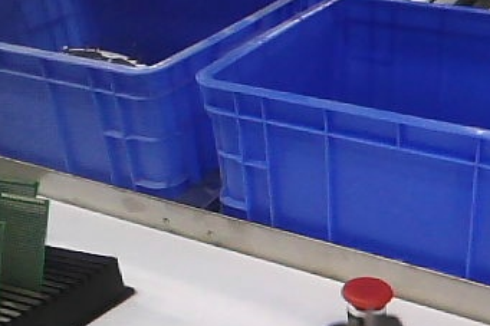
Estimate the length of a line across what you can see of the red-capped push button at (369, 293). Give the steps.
Real size ≈ 3.5 cm
Edge pixels: (347, 300), (391, 288)
Apparent size = √((391 − 347)² + (300 − 288)²) = 46 px
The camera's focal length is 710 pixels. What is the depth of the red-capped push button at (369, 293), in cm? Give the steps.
Depth = focal length × real size / apparent size = 710 × 3.5 / 46 = 54.0 cm
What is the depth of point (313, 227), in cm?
68.9
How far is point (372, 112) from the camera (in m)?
0.597
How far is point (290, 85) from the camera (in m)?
0.818
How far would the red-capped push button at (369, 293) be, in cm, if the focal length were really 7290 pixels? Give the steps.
Depth = focal length × real size / apparent size = 7290 × 3.5 / 46 = 554.7 cm
